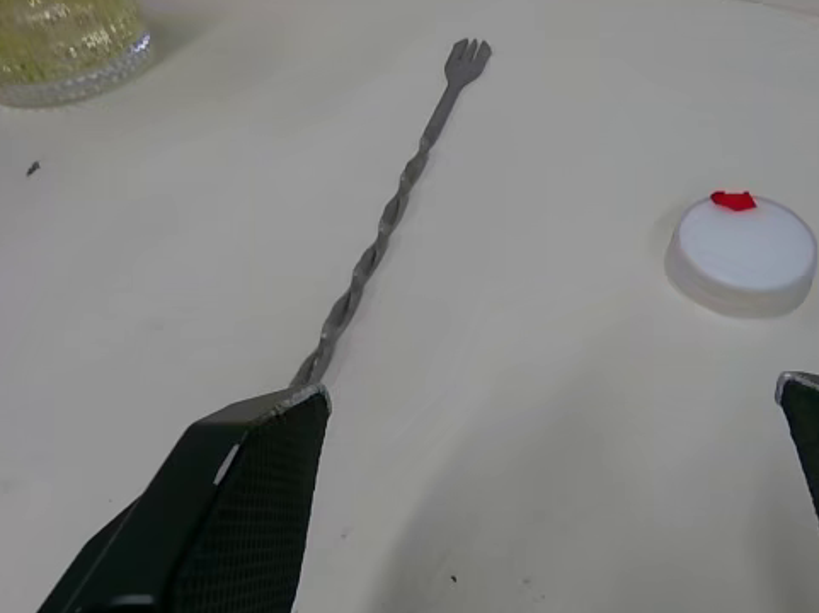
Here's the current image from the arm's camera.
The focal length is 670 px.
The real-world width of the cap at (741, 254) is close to 4 centimetres.
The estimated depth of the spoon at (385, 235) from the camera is 19 centimetres.
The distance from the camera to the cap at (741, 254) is 17 centimetres.
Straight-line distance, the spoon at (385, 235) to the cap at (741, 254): 10 centimetres.
